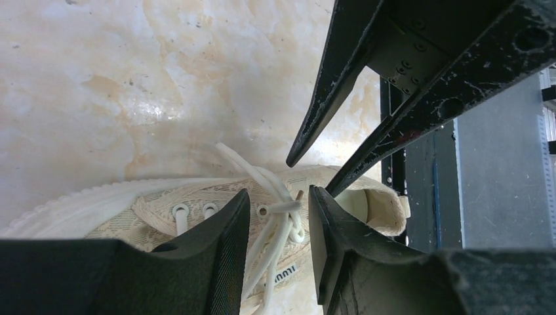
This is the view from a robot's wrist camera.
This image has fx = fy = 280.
Q: My fingers vs the shoe seen at 141,211: how far apart, left to right (centimetres)? Digits only. Count right as positive.
A: -7.3
